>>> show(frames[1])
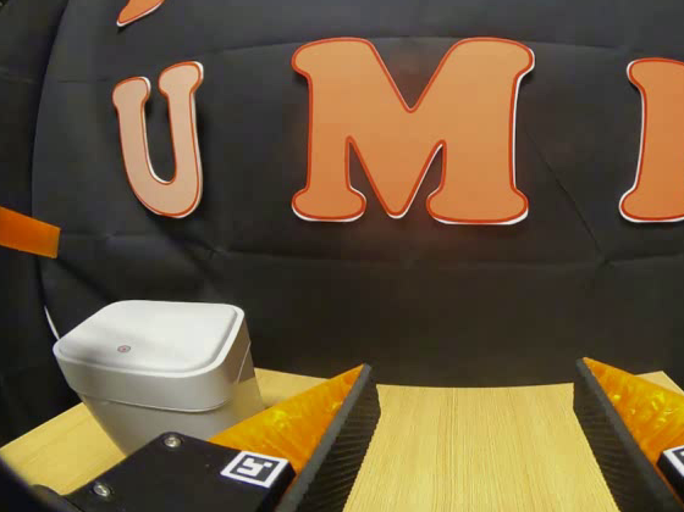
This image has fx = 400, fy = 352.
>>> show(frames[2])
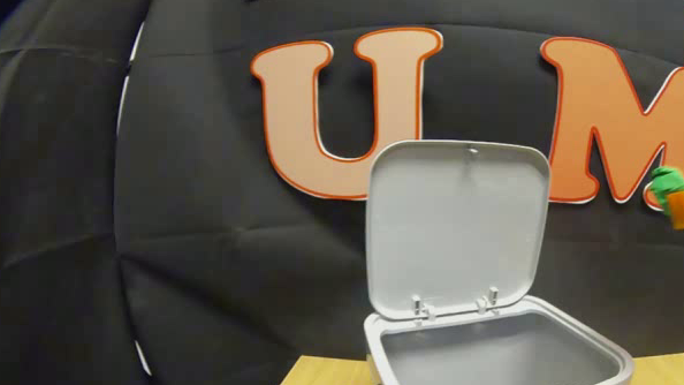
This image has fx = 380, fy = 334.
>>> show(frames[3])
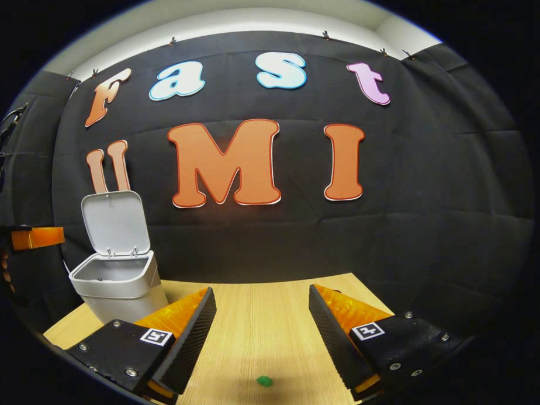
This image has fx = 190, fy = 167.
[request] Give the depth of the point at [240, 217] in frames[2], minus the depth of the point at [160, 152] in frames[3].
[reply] 0.137 m
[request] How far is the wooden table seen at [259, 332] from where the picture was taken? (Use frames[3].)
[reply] 0.394 m
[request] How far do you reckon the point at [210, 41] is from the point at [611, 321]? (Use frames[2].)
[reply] 1.029 m
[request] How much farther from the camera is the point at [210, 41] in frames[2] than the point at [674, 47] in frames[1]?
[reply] 0.275 m
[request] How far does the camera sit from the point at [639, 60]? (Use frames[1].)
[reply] 0.399 m
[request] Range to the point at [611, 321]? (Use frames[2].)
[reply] 0.545 m
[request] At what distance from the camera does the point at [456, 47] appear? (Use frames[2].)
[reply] 0.535 m
